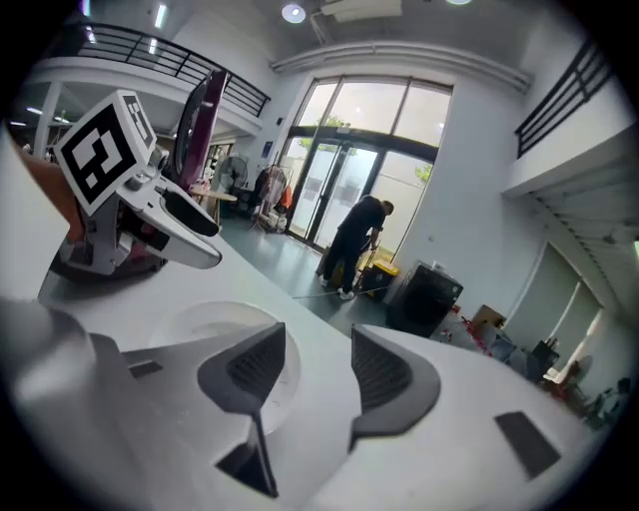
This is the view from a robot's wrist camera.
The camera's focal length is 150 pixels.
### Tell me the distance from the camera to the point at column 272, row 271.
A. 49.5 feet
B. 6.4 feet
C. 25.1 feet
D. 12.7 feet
B

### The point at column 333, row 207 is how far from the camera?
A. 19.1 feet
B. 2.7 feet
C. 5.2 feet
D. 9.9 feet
D

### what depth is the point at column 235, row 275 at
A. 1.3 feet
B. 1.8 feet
A

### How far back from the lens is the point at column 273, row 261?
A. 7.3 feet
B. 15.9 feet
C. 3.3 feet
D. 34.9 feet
A

